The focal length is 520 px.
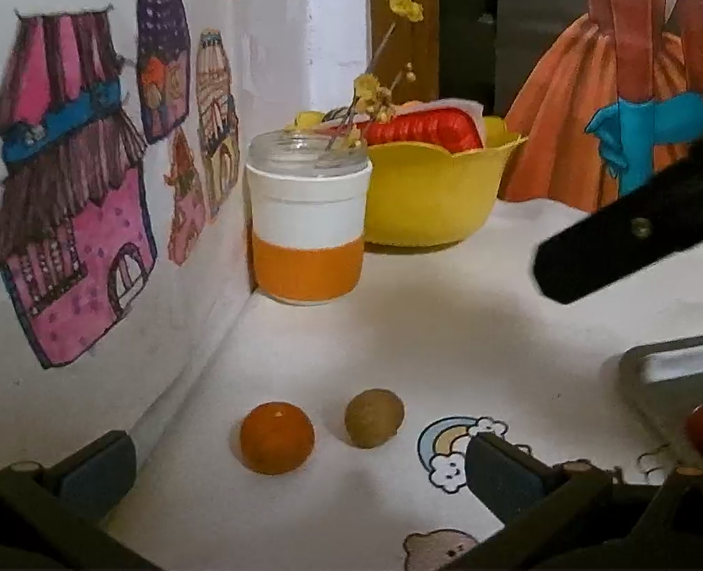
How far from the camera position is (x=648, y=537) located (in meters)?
0.063

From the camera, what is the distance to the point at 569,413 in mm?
255

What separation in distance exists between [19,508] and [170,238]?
148mm

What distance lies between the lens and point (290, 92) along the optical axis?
0.465 meters

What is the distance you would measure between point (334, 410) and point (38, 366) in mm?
154

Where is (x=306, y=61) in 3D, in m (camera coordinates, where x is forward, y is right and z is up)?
(0.531, -0.045, 0.246)

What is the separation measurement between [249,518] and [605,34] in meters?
0.827

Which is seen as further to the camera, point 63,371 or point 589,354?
point 589,354

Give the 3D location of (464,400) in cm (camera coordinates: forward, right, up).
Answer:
(26.5, 6.1, -6.0)

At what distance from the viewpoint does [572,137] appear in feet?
2.500

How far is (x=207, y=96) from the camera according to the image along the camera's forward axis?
0.253 meters

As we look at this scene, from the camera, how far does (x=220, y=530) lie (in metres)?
0.182

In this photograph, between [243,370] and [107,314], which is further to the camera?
[243,370]

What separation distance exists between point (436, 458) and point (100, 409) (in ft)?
0.479

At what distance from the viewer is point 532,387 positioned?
276 millimetres

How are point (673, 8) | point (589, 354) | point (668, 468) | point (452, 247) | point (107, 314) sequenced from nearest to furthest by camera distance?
point (107, 314) < point (668, 468) < point (589, 354) < point (452, 247) < point (673, 8)

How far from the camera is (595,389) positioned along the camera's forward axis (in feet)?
0.895

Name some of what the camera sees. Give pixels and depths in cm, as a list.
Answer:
- small round orange fruit (276, 438): 20.6 cm
- white bench (469, 330): 33.2 cm
